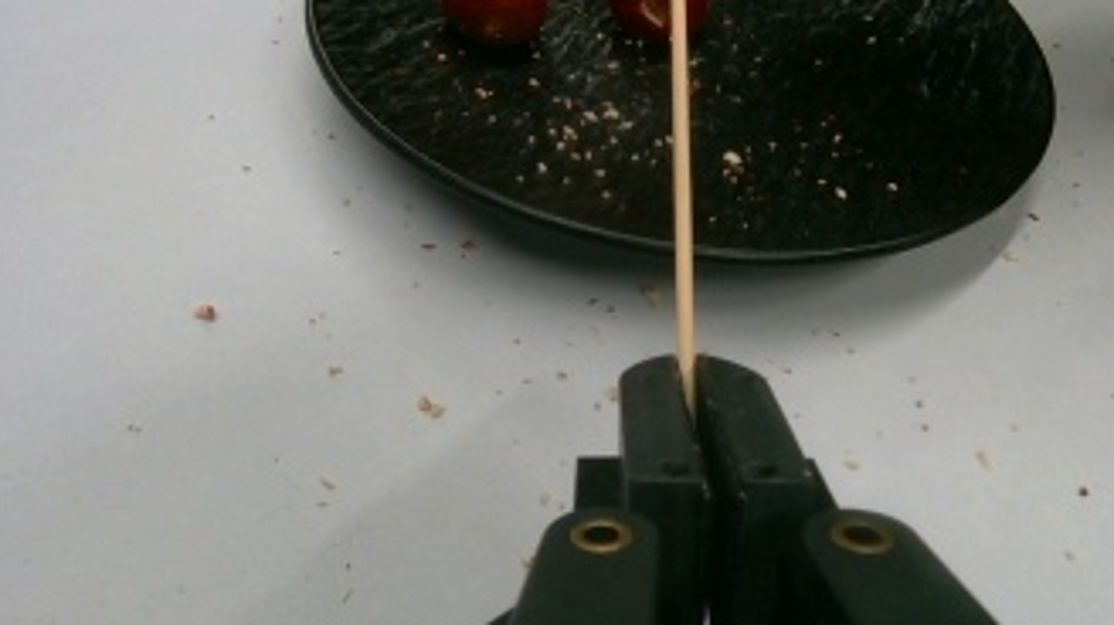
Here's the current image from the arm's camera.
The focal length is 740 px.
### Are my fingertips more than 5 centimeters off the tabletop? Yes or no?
No

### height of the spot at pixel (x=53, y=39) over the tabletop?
0.0 centimeters

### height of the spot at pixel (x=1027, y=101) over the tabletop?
2.1 centimeters

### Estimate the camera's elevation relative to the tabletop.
12.9 centimeters

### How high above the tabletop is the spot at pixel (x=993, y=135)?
1.8 centimeters

